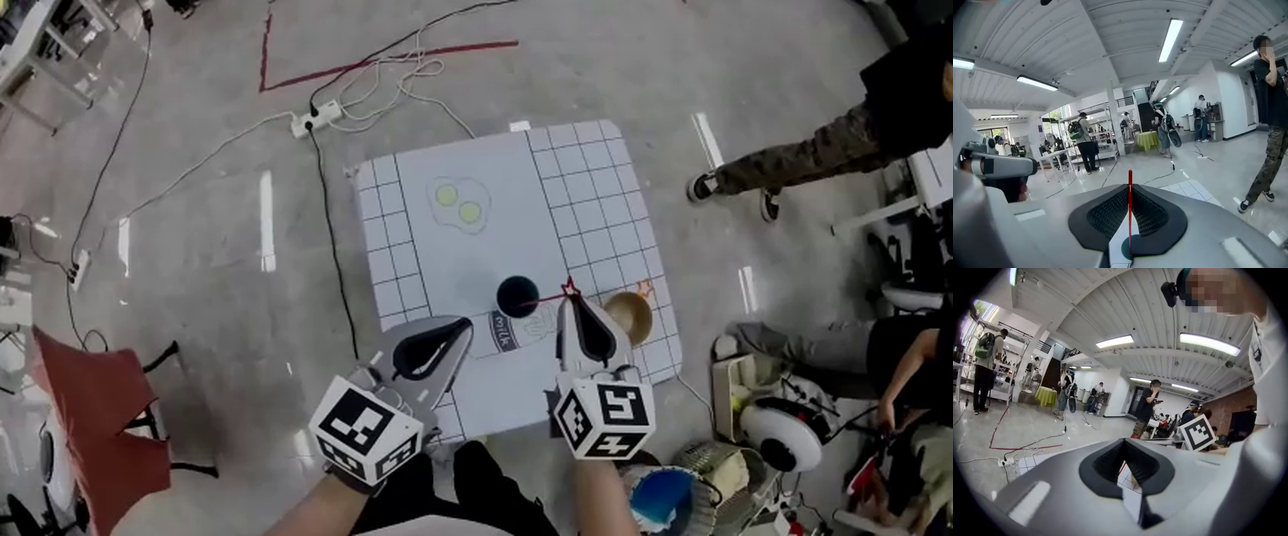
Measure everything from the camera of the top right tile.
What's the distance from my viewpoint to point 1196,87? (Unit: meters) Number only. 3.00
distance from point 1108,58 to point 1196,87? (Unit: meters) Number only. 3.60
distance from camera to point 1145,182? (Unit: meters) Number only. 1.54
Point 1188,132 closer than point 1201,124? Return a boolean. false
quick check: point 1108,58 or point 1160,152 closer to cam? point 1108,58
Point 1069,155 is how far from the camera? (Unit: meters) Number only. 3.10
